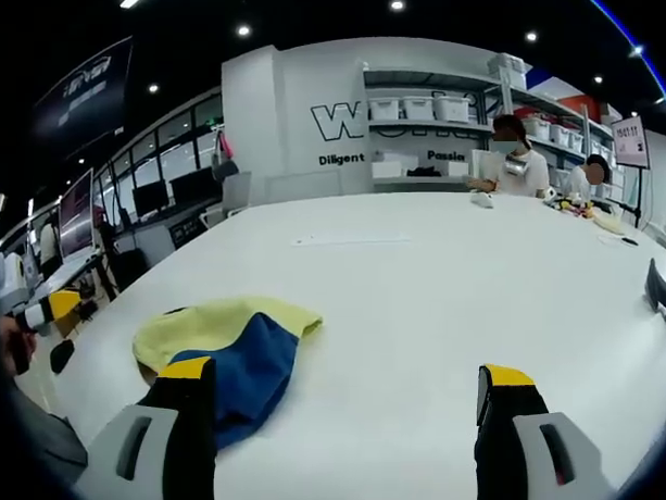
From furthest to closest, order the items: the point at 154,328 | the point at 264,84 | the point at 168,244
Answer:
the point at 264,84 → the point at 168,244 → the point at 154,328

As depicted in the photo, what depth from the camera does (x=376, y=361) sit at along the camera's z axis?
20.8cm

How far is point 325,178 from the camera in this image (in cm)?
117.4

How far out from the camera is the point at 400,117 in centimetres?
188.6

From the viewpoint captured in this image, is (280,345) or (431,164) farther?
(431,164)

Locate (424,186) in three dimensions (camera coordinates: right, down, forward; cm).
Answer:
(98.7, -70.3, 229.8)

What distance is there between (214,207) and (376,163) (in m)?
1.725

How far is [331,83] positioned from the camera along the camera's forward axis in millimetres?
2175

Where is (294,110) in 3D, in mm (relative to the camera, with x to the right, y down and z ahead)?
(-465, -1666, 2342)

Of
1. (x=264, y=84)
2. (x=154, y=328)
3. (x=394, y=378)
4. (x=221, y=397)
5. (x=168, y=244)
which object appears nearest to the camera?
(x=221, y=397)

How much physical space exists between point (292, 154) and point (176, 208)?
152.4 cm

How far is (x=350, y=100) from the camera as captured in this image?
7.375ft

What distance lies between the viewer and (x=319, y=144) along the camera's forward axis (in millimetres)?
2491

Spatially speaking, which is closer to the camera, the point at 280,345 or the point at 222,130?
the point at 280,345

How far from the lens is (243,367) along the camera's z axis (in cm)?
18.0

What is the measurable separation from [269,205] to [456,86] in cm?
251.8

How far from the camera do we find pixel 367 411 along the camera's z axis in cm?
15.7

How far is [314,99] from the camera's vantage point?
7.467 feet

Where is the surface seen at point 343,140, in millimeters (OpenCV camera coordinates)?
(116, -1271, 2451)

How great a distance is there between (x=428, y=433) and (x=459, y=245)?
39.3 centimetres

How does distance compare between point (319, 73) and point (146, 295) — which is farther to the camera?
point (319, 73)

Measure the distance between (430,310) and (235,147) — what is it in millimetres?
2760

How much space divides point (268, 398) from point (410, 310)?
19.8 cm
